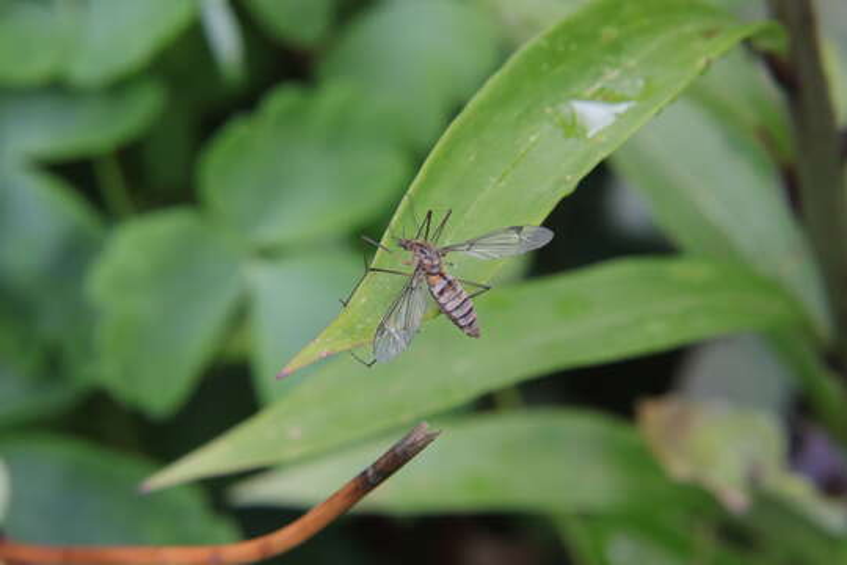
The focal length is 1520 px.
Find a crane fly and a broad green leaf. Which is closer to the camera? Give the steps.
Crane fly: at (441, 281), depth ≈ 18.9 cm
Broad green leaf: at (502, 353), depth ≈ 22.3 cm
Depths: 18.9 < 22.3
Closer to the camera: crane fly
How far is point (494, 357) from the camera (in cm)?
22.3
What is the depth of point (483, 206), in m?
0.17
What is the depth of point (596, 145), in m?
0.17
